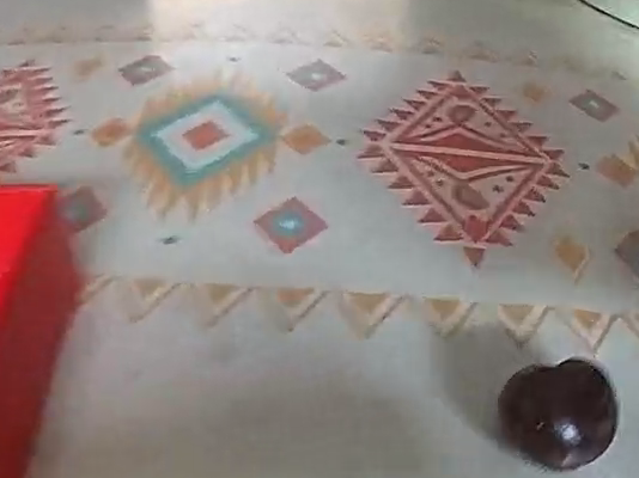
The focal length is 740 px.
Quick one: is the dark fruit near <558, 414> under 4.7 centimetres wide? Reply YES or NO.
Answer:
YES
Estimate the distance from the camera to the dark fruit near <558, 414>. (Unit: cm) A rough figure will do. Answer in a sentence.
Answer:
From where the picture was taken, the dark fruit near <558, 414> is about 17 centimetres away.
